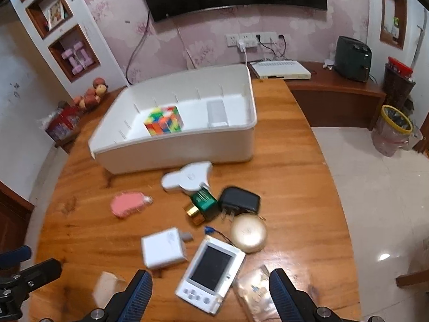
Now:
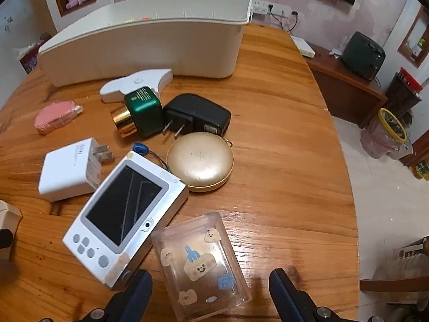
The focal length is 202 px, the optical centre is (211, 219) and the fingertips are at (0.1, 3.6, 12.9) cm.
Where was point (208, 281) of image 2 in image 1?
[265, 300]
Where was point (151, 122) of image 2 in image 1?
[212, 212]
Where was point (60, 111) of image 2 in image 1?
[133, 201]
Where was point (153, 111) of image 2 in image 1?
[213, 206]
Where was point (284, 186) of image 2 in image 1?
[301, 237]
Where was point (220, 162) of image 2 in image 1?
[260, 234]
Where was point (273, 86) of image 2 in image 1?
[284, 156]
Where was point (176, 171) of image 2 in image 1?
[237, 244]
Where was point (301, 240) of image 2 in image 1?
[315, 268]
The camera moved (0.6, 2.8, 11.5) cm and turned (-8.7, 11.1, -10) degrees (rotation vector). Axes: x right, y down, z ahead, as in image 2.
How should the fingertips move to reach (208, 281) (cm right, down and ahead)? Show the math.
Match in image 1: (265, 300)
Lens distortion: too large to triangulate
Estimated depth ~ 11.0 cm
Right of the camera = (x - centre x) * depth / focal length = (208 - 211) * 11.0 / 202 = -0.2 cm
Down from the camera = (y - centre y) * depth / focal length = (281 - 219) * 11.0 / 202 = 3.4 cm
From the fingertips = (right, down, depth) - fingertips = (-0.2, 3.4, 11.0) - (0.1, 3.6, 12.9) = (-0.3, -0.2, -1.9) cm
Would closing now pinch that exact spot? yes
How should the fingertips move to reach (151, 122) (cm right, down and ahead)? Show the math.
Match in image 1: (212, 212)
Lens distortion: too large to triangulate
Estimated depth ~ 15.5 cm
Right of the camera ~ -5.2 cm
Down from the camera ~ -8.4 cm
From the fingertips = (right, down, depth) - fingertips = (-5.2, -8.4, 15.5) - (0.1, 3.6, 12.9) = (-5.3, -12.0, 2.6) cm
Would closing now pinch that exact spot? no
